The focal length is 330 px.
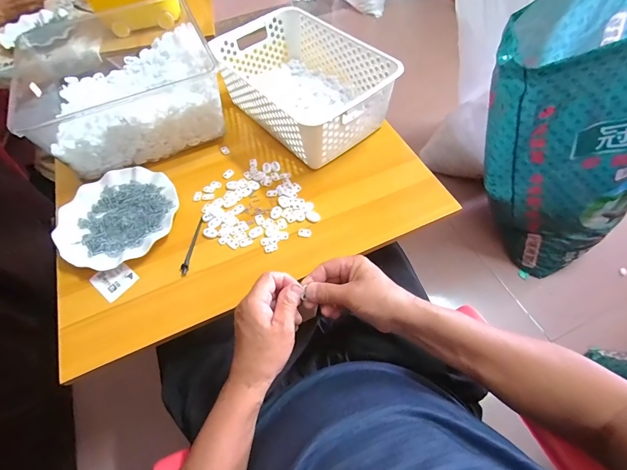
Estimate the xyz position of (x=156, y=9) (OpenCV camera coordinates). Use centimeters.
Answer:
(-38.6, -55.6, 81.2)

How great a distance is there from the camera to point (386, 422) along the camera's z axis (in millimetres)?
294

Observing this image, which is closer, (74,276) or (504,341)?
(504,341)

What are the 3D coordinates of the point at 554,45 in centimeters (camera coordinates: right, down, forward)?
(53.0, -41.8, 72.7)

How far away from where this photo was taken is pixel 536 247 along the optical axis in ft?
3.005

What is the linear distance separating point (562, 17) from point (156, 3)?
918mm

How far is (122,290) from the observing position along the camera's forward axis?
0.472 metres

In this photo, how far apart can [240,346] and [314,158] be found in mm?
321

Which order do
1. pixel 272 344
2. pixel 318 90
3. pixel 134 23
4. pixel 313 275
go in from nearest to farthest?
1. pixel 272 344
2. pixel 313 275
3. pixel 318 90
4. pixel 134 23

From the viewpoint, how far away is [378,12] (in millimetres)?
1755

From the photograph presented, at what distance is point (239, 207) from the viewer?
533 mm

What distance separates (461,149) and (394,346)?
831 mm

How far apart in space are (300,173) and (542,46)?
0.643 metres

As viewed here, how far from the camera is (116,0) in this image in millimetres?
817

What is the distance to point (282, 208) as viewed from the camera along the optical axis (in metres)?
0.526

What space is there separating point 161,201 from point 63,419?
2.113 feet

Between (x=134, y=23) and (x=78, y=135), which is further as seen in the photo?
(x=134, y=23)

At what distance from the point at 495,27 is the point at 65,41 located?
1077 mm

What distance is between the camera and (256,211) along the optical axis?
0.527m

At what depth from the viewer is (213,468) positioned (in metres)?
0.298

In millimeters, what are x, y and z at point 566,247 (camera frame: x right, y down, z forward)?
(680, 33, 888)

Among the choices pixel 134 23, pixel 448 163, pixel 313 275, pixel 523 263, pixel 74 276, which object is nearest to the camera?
pixel 313 275

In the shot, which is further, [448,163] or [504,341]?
[448,163]
